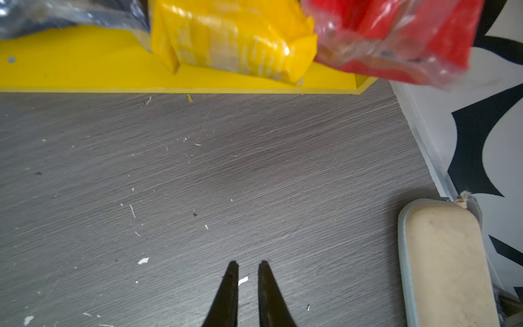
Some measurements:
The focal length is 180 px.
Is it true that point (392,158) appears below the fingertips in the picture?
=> No.
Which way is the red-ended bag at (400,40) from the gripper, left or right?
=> Hmm, right.
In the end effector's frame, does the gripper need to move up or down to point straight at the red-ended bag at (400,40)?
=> Go up.
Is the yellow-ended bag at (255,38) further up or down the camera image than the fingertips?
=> The yellow-ended bag at (255,38) is further up in the camera image.
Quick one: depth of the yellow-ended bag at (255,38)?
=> It's 69 mm away.
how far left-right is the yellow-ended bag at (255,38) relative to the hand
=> From here, 3 mm to the right.
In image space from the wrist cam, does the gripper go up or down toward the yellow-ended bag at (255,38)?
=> Nudge it up.
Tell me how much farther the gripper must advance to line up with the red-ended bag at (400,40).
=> 21 mm more.
